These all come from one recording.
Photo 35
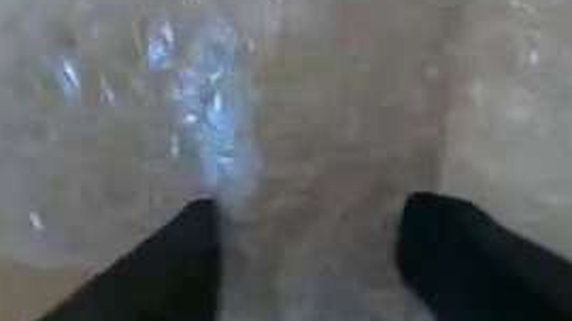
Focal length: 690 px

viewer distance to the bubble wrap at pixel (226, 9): 101 mm
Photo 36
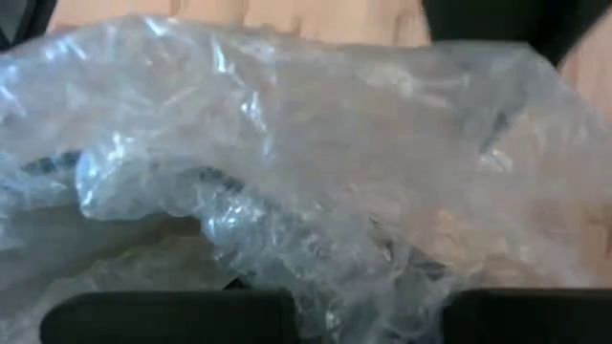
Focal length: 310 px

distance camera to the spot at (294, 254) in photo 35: 101 mm
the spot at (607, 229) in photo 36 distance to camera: 235 mm
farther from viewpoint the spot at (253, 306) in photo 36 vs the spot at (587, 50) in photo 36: the spot at (587, 50) in photo 36
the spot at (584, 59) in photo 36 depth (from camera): 253 mm
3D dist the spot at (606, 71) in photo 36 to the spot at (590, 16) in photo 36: 228 mm
